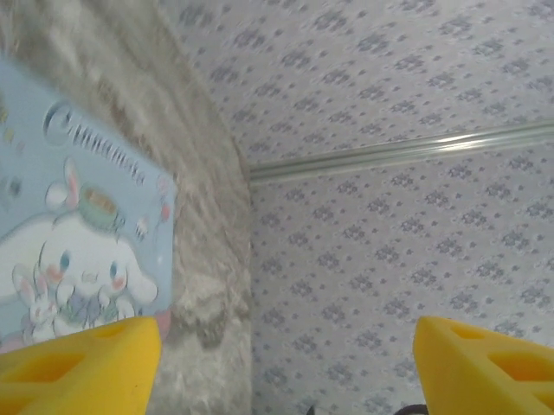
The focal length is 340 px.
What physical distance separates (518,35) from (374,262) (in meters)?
0.466

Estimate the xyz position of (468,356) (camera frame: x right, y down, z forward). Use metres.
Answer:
(0.039, 0.030, 0.067)

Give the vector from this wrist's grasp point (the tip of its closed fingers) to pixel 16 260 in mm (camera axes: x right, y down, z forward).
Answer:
(-109, -13, 46)

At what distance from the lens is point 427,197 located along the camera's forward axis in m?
0.755

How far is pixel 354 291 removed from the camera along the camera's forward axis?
0.694 metres

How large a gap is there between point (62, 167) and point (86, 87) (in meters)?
0.162

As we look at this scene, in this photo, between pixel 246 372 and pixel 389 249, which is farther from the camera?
pixel 389 249

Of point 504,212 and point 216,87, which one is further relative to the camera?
point 504,212

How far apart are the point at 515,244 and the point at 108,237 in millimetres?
753

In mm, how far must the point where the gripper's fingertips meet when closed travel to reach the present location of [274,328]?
632

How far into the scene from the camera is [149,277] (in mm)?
226

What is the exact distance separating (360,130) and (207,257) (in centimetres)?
44.2

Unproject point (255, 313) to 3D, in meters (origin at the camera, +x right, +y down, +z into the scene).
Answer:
(-0.041, 0.221, 0.709)

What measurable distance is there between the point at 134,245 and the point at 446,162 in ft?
2.490

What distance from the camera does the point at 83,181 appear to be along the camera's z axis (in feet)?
0.592

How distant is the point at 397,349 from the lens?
2.069ft

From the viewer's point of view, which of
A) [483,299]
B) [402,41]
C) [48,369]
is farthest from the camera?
[483,299]

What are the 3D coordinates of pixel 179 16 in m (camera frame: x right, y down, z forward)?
(-0.139, -0.278, 0.491)

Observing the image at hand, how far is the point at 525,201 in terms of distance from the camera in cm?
70.7

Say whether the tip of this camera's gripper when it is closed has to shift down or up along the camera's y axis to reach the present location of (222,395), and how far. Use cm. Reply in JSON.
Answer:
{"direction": "down", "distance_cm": 24.5}

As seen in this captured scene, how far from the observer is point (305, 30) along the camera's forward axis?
1.708 ft

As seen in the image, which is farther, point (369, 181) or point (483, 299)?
point (369, 181)

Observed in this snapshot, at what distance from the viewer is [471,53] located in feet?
1.864

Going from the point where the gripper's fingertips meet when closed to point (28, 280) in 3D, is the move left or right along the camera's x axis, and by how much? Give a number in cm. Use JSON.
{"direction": "left", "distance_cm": 10.7}

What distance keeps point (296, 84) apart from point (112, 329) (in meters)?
0.597

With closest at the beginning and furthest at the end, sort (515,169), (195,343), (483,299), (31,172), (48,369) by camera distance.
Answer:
(48,369)
(31,172)
(195,343)
(483,299)
(515,169)

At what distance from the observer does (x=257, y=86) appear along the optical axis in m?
0.616
